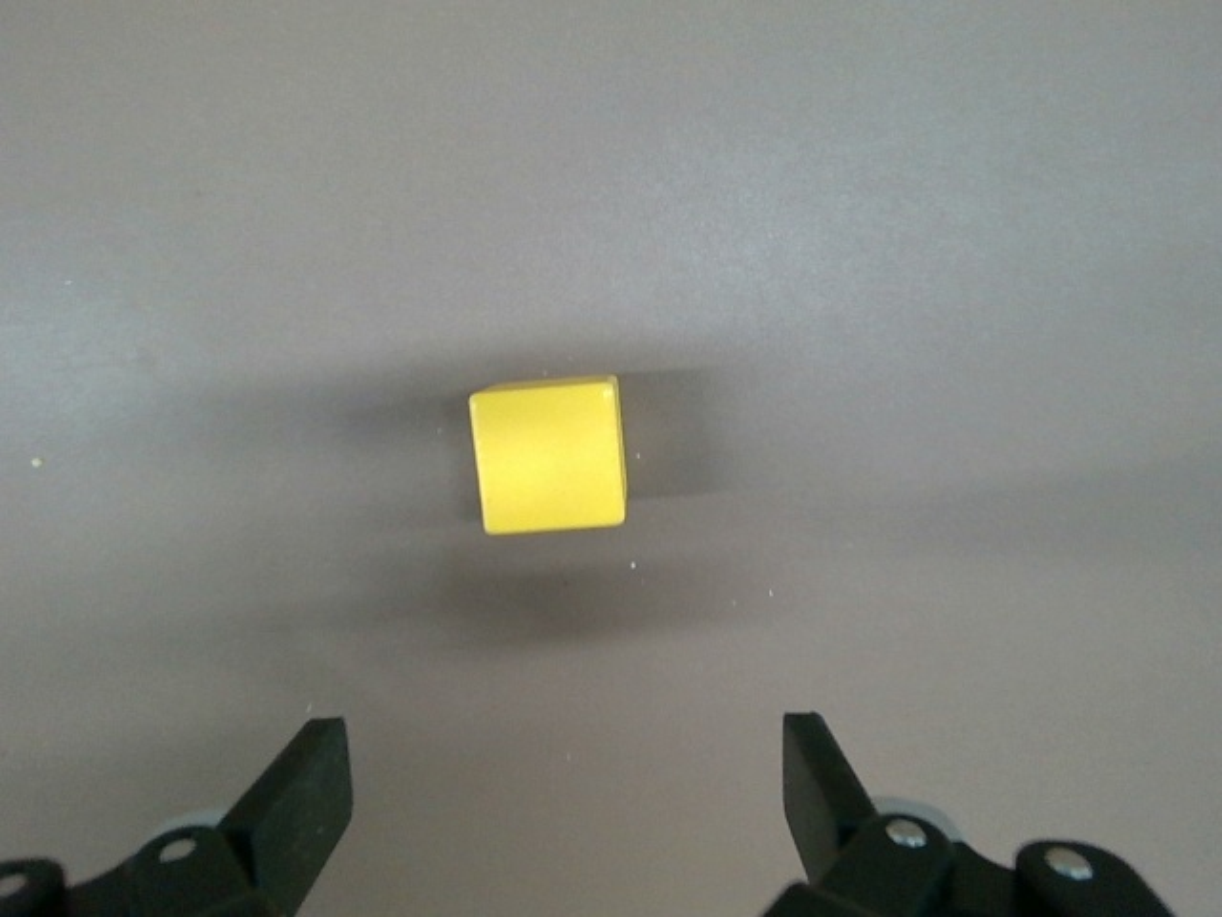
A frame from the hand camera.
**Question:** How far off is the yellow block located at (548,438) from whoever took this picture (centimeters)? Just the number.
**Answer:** 26.7

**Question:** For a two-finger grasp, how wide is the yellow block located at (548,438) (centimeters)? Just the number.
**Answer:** 5.3

